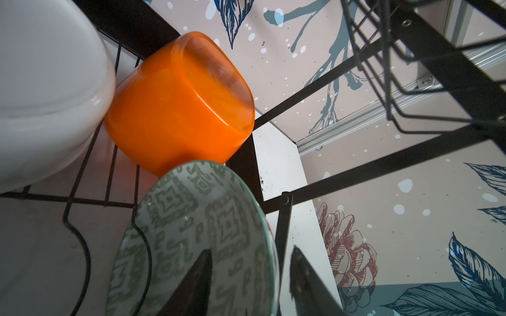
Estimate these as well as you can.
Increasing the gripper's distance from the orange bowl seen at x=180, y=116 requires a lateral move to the right.
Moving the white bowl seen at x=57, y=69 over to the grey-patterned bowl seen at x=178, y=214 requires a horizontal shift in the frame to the right.
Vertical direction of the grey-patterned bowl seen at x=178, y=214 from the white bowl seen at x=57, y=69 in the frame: down
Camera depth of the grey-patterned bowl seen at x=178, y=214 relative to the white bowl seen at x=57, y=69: farther.
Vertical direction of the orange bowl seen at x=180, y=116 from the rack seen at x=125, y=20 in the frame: down
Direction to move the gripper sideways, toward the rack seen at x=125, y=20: left.
